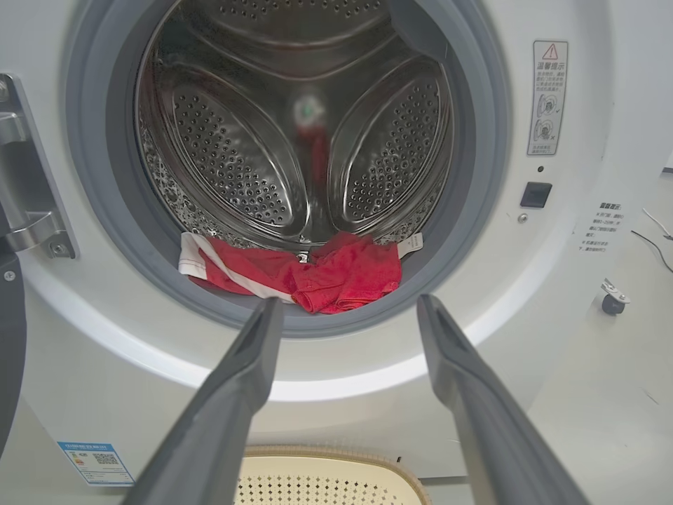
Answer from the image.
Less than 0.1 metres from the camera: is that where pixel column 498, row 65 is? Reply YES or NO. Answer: NO.
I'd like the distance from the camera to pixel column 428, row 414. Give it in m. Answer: Its depth is about 0.42 metres.
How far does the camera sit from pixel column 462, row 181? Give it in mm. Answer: Close to 286 millimetres.
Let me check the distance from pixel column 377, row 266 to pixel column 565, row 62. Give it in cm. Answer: Approximately 21 centimetres.
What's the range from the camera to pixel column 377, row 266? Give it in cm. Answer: 33 centimetres from the camera.
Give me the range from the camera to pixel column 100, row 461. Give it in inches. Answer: 16 inches from the camera.
